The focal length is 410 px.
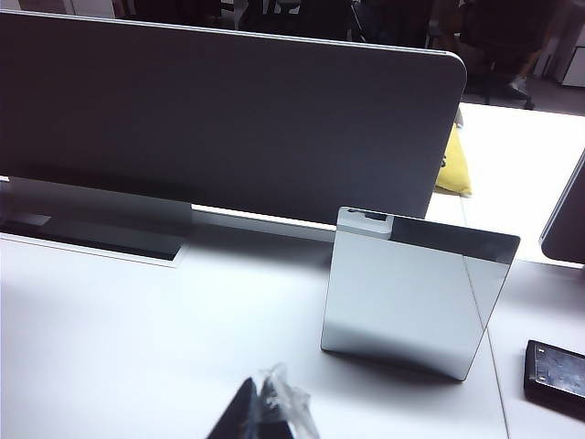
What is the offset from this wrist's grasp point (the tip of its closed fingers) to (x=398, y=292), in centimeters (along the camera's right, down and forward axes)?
(13.4, 5.4, 41.6)

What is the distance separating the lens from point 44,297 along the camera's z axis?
644mm

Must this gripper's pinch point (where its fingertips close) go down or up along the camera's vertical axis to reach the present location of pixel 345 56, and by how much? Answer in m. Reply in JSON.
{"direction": "up", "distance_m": 0.267}

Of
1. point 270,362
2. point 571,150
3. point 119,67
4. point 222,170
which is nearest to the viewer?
point 270,362

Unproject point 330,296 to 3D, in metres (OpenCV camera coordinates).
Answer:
(0.043, 0.102, 0.540)

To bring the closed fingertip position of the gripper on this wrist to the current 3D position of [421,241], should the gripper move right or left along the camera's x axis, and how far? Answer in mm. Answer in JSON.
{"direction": "right", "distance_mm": 150}

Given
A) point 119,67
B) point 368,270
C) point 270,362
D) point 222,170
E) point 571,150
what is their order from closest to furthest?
point 368,270
point 270,362
point 119,67
point 222,170
point 571,150

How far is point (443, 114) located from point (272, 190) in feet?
1.031

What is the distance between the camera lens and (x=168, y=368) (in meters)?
0.563

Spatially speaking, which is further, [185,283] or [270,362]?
[185,283]

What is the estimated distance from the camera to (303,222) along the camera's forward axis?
2.695 feet

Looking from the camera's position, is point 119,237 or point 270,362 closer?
point 270,362

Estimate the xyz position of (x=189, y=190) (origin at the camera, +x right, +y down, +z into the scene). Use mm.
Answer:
(-206, -53, 794)

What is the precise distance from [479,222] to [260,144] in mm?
478

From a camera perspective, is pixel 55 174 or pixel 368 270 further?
pixel 55 174

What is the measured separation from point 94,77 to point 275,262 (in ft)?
1.399

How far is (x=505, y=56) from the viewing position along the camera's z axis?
298.0 cm

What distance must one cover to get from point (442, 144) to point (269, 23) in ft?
7.521

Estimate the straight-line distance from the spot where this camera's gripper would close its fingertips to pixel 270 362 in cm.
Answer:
50.8

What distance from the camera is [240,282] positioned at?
27.20 inches

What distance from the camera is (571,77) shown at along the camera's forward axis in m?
3.422

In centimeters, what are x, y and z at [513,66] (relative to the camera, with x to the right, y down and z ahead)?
(155.5, -109.5, 301.3)

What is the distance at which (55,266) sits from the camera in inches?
27.40

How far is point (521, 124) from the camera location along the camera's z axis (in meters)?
1.235

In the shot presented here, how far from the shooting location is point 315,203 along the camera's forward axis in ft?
2.494

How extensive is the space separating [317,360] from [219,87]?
1.434ft

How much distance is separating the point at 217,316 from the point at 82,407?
20.3cm
